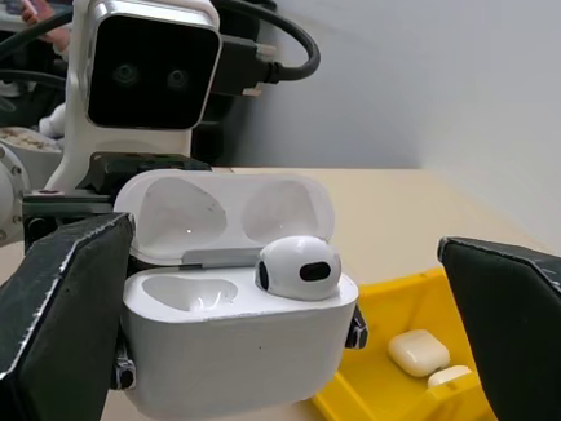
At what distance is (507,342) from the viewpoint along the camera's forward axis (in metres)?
0.081

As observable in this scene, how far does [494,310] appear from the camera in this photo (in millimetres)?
85

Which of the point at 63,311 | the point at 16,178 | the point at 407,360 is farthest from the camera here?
the point at 407,360

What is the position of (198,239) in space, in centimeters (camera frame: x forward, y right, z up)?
(12.0, -1.9, -0.7)

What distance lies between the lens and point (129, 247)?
4.25 inches

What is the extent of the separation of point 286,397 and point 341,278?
0.099 feet

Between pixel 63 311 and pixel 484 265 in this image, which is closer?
pixel 63 311

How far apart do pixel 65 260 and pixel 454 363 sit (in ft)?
1.437

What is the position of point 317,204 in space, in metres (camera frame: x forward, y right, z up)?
(0.133, 0.009, 0.001)

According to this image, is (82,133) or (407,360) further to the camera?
(407,360)

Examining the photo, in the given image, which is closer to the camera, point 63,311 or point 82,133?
point 63,311

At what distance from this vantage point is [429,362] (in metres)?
0.433

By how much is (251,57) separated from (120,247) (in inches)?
4.82

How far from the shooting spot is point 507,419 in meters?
0.082

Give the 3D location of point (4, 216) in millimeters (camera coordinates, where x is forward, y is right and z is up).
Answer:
(237, -133, -3)

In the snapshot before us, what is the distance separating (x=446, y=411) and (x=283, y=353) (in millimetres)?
268

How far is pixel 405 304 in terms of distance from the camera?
44.6 centimetres

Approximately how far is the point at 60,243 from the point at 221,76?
0.435 ft

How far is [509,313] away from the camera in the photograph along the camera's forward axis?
8.0 cm

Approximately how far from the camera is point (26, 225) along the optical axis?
0.141 metres

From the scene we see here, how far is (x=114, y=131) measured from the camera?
0.579 ft

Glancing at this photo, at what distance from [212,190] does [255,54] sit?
93 millimetres

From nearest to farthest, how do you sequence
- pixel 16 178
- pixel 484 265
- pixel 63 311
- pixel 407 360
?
pixel 63 311 → pixel 484 265 → pixel 16 178 → pixel 407 360
